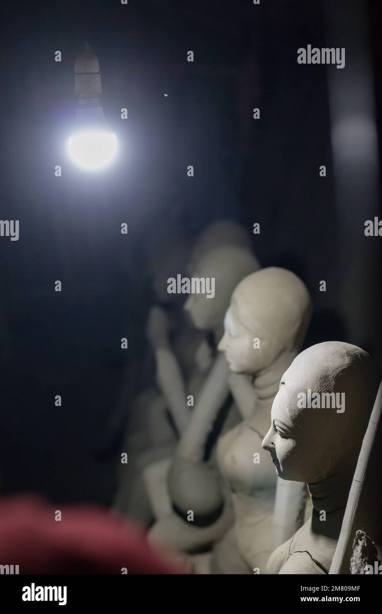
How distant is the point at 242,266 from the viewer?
250 centimetres

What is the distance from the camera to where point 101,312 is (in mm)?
2551

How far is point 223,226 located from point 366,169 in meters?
0.61

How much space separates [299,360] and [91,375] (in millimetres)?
912

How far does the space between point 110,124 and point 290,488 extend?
1.58 meters

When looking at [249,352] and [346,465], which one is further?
[249,352]

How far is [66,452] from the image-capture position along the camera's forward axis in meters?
2.53

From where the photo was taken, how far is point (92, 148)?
101 inches

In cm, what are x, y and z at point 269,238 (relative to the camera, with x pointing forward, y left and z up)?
(252, -31, 27)

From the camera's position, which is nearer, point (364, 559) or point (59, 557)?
point (364, 559)

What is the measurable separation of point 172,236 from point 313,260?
562mm

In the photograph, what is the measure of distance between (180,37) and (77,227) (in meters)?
0.87

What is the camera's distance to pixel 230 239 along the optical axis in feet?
8.30

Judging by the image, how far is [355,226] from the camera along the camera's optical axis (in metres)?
2.54

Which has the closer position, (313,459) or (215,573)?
(313,459)

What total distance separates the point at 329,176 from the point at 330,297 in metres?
0.48

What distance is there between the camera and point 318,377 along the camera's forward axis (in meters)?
1.95

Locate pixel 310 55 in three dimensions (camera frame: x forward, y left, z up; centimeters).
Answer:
(256, -48, 100)

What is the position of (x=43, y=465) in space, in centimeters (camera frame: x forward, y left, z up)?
(254, 59, -63)

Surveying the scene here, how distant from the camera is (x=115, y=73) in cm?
255

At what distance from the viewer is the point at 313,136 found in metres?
2.54
